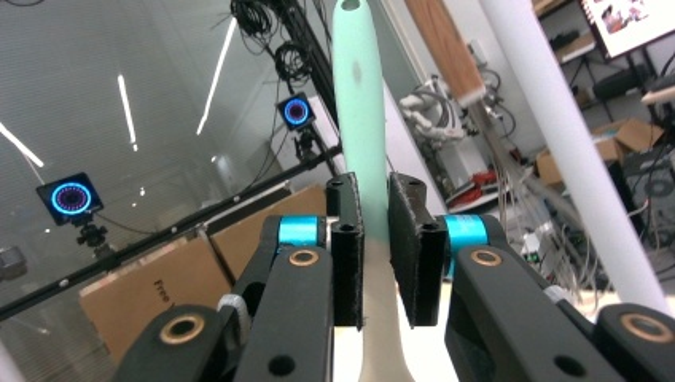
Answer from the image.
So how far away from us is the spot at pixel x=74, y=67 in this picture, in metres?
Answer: Looking through the camera, the spot at pixel x=74, y=67 is about 2.532 metres away.
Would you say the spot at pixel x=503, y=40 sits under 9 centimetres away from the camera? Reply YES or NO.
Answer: NO.
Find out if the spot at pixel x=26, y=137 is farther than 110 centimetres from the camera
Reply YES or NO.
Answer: YES.
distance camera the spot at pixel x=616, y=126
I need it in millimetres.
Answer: The camera is separated from the spot at pixel x=616, y=126 by 2255 millimetres.
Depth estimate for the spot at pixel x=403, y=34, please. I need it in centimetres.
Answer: The estimated depth of the spot at pixel x=403, y=34 from the camera is 345.3 centimetres.
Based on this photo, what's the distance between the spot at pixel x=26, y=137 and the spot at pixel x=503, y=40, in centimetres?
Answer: The distance separating the spot at pixel x=26, y=137 and the spot at pixel x=503, y=40 is roughly 313.8 centimetres.
